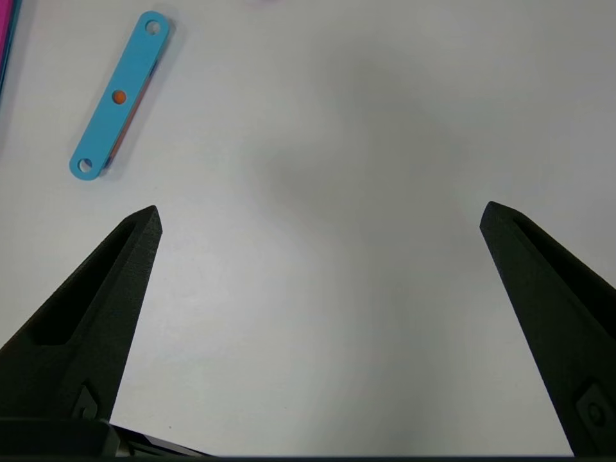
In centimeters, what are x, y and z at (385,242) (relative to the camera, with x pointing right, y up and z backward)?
(5.6, -0.9, -30.7)

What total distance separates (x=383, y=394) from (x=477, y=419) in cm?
7.8

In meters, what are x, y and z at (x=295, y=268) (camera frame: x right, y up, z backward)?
(-0.009, -0.027, -0.301)

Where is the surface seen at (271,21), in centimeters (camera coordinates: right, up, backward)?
(-2.5, 14.4, -28.7)

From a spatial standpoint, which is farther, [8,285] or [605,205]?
[605,205]

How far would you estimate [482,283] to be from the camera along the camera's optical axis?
12.46 inches

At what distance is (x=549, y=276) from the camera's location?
93 mm

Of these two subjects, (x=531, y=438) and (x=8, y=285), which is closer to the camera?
(x=8, y=285)

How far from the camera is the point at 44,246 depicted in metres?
0.282

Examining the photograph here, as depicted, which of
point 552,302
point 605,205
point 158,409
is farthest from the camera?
point 605,205

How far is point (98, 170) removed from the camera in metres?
0.269

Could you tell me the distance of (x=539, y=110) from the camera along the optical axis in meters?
0.312

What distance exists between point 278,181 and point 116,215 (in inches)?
4.56

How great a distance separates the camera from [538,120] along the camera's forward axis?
312mm

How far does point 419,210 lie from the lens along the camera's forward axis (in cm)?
30.7

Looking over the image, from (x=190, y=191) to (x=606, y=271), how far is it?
12.44 inches

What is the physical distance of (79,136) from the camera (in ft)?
0.916

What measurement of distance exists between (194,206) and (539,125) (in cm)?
25.7

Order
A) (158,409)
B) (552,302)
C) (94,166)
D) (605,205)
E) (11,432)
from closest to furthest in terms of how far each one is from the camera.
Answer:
1. (11,432)
2. (552,302)
3. (94,166)
4. (158,409)
5. (605,205)

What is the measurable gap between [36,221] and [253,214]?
0.151m

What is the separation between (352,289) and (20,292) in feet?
0.773

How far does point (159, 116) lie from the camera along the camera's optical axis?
0.284 meters

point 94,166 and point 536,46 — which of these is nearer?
point 94,166
